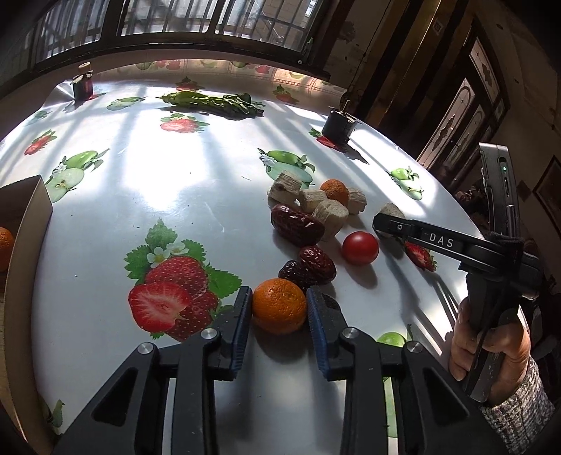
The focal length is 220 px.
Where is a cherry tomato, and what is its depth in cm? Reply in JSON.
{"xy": [361, 248], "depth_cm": 16.9}
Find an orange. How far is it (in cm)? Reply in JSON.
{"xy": [279, 302], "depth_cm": 11.1}
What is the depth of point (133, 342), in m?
0.09
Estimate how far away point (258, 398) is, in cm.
9.4
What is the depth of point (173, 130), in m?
0.24
